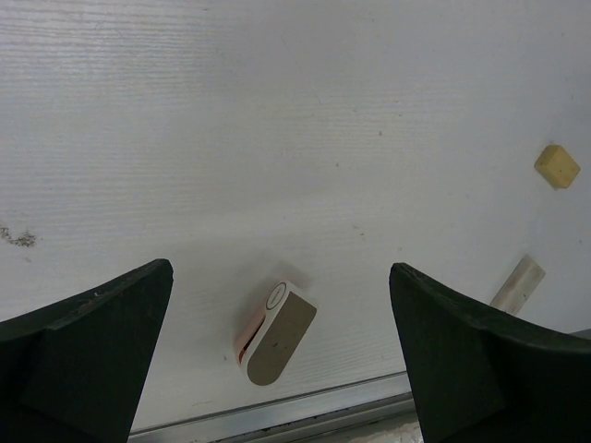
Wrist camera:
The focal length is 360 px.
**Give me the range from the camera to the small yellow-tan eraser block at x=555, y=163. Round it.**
0.29 m

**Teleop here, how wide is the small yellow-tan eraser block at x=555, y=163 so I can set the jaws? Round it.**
0.03 m

